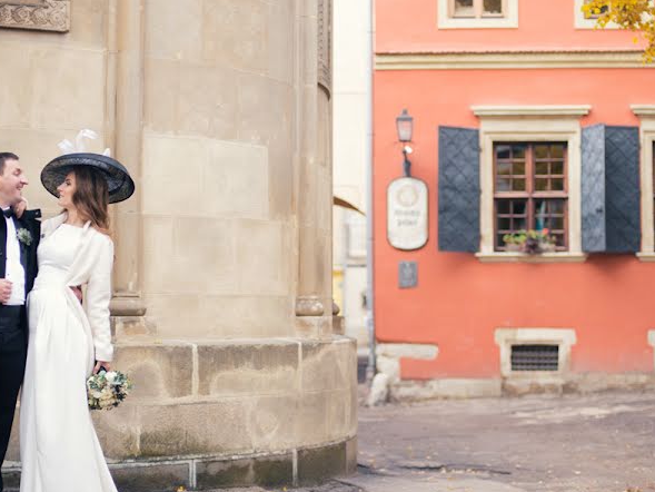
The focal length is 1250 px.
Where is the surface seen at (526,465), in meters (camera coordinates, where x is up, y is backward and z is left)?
(-2.06, -11.67, -1.87)

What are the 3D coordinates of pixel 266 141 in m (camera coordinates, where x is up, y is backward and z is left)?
(0.79, -9.43, 0.46)

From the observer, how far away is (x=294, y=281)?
31.5 ft

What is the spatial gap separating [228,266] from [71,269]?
2459 millimetres

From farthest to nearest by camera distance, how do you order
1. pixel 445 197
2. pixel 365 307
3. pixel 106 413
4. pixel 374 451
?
1. pixel 365 307
2. pixel 445 197
3. pixel 374 451
4. pixel 106 413

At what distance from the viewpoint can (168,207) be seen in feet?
29.0

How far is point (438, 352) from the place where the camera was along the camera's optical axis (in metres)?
20.8

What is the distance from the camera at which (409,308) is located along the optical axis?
20.9m

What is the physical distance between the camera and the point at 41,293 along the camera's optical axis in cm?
667

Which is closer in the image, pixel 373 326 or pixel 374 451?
pixel 374 451

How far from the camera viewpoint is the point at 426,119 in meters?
21.0

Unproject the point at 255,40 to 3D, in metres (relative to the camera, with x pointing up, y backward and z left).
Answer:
(1.54, -9.36, 0.54)

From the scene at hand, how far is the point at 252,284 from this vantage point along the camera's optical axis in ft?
30.3

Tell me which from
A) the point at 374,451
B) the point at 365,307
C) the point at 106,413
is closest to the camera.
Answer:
the point at 106,413

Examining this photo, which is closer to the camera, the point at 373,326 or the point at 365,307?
the point at 373,326

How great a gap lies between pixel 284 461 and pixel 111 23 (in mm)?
3365

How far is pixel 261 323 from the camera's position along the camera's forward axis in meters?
9.27

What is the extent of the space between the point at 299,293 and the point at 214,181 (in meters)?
1.20

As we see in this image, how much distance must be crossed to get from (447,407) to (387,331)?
225cm

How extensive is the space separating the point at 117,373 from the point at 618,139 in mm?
15304

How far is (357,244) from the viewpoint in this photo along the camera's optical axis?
39818 millimetres

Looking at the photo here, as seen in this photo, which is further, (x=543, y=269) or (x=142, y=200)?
(x=543, y=269)

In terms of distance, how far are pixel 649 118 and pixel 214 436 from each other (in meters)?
14.0
